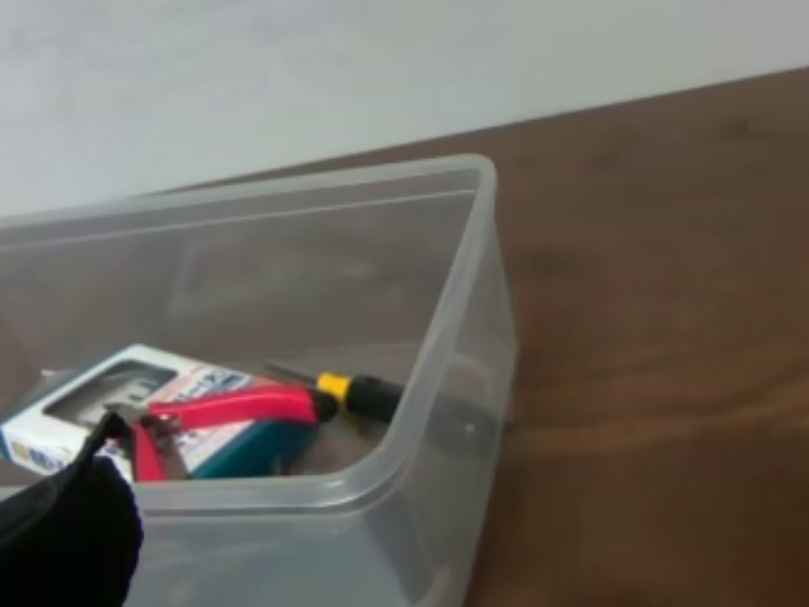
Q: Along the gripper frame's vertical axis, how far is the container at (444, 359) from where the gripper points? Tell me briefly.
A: It's 2.6 inches down in the gripper's frame.
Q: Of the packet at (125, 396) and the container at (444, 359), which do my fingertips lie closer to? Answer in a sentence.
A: Of the packet at (125, 396) and the container at (444, 359), the one the claw is nearest to is the container.
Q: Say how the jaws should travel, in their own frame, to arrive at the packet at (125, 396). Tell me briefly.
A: Shift 7.1 inches left, 6.0 inches down and 9.1 inches forward.
